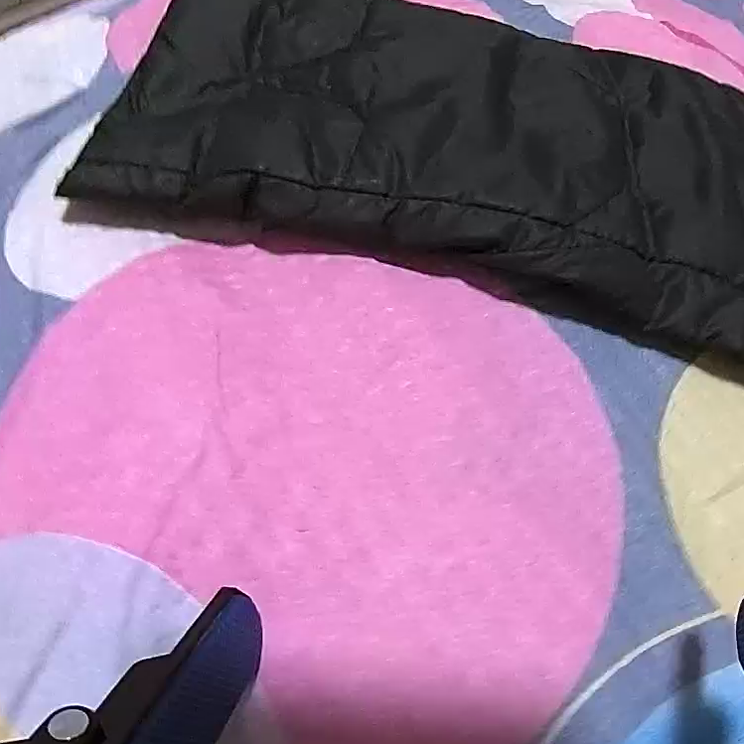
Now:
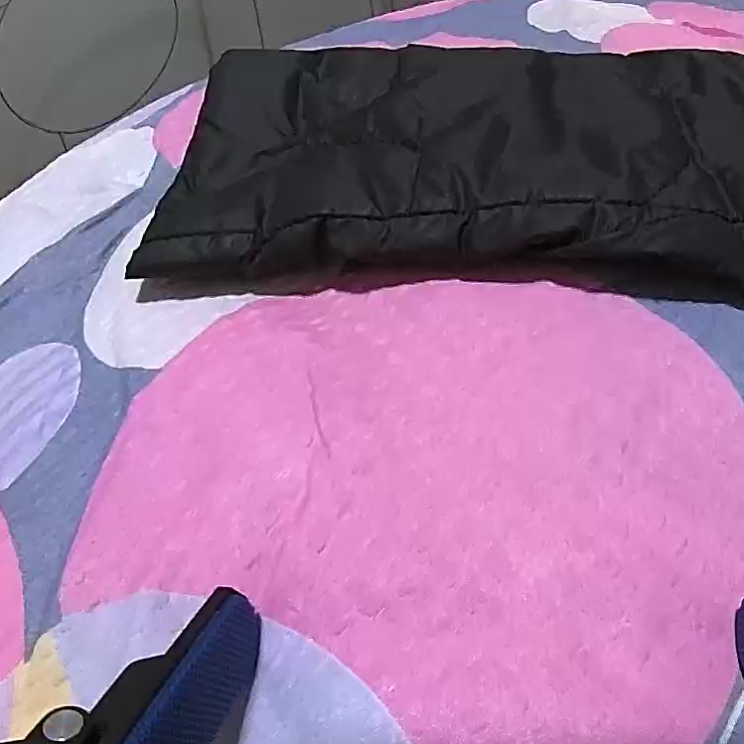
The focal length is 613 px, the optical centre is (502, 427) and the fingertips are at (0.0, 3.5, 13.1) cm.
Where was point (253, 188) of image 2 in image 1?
[194, 124]
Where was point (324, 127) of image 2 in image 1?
[277, 69]
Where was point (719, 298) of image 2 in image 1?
[617, 330]
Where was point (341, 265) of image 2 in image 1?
[264, 223]
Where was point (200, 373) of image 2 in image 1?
[111, 314]
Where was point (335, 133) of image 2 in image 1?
[286, 78]
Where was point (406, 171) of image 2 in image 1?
[347, 141]
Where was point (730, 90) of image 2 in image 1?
[685, 118]
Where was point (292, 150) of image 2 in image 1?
[241, 86]
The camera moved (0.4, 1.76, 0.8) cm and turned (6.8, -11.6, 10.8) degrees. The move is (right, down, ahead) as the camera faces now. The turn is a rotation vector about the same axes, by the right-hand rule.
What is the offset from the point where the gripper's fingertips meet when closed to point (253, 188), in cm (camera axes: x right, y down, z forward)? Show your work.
In image 1: (194, 124)
Lens distortion: too large to triangulate
Depth by eye ≈ 16.7 cm
Right of the camera ≈ -7.6 cm
Down from the camera ≈ -7.3 cm
Offset = (right, down, depth) - fingertips = (-7.6, -7.3, 16.7) - (0.0, 3.5, 13.1) = (-7.6, -10.8, 3.6) cm
Would the fingertips close on that exact spot? no
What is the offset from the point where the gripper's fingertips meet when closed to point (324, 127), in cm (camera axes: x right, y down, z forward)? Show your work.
In image 1: (277, 69)
Lens distortion: too large to triangulate
Depth by eye ≈ 18.4 cm
Right of the camera ≈ -6.0 cm
Down from the camera ≈ -10.2 cm
Offset = (right, down, depth) - fingertips = (-6.0, -10.2, 18.4) - (0.0, 3.5, 13.1) = (-6.0, -13.7, 5.3) cm
Would the fingertips close on that exact spot? no
